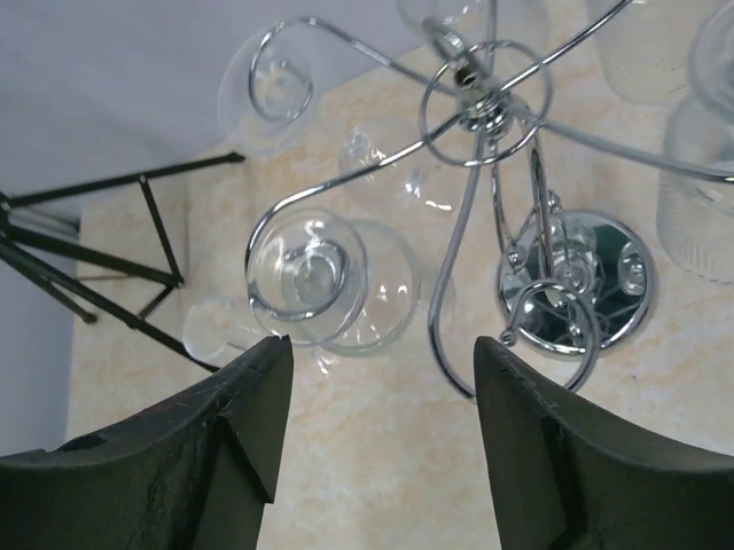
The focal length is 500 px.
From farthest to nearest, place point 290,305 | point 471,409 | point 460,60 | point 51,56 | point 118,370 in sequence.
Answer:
point 118,370, point 51,56, point 471,409, point 290,305, point 460,60

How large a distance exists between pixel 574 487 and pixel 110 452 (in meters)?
0.064

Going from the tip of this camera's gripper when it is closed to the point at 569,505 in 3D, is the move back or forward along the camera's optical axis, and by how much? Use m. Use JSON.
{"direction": "back", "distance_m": 0.080}

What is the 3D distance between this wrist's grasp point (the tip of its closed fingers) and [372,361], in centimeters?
41.5

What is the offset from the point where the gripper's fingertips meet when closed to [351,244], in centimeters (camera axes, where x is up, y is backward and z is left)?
(3.4, -5.0, 1.0)

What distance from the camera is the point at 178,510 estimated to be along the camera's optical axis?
2.80 inches

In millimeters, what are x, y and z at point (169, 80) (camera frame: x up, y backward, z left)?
(253, -656, 257)

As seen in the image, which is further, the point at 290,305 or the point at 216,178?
the point at 216,178

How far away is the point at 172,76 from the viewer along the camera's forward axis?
2.129ft

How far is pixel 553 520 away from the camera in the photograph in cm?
7.5

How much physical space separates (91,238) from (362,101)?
0.539 m

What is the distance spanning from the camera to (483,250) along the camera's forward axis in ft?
1.732

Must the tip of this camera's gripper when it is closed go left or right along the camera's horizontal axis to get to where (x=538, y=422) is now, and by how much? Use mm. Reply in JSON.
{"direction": "right", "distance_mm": 26}

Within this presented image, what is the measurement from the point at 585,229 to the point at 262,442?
0.422 m

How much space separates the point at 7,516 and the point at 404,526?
509mm

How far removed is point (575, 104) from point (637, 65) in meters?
0.070

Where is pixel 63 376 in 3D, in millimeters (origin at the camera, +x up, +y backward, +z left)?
(-166, -828, 494)

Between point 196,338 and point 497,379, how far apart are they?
15.14 inches

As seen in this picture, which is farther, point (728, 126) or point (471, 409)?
point (471, 409)

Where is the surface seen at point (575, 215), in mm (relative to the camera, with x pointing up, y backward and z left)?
(58, -474, -203)

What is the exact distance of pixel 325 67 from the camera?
662mm

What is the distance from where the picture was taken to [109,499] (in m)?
0.054

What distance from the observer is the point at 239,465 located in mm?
98

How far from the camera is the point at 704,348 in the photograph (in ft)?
1.342

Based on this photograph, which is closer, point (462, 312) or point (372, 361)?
point (462, 312)

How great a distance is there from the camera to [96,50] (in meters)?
0.602

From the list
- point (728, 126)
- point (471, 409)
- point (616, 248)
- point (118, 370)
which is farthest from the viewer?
point (118, 370)
